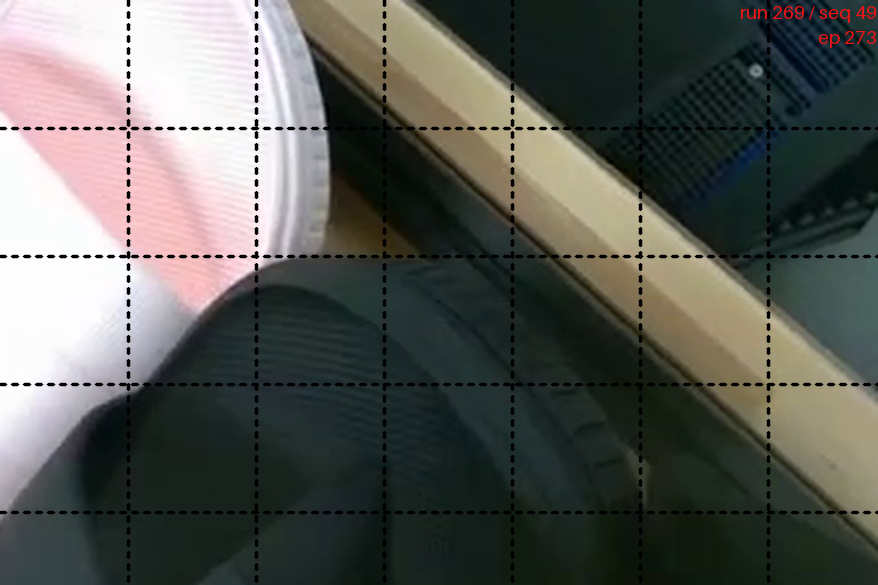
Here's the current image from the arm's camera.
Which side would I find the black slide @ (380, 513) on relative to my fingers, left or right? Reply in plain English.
The black slide @ (380, 513)? left.
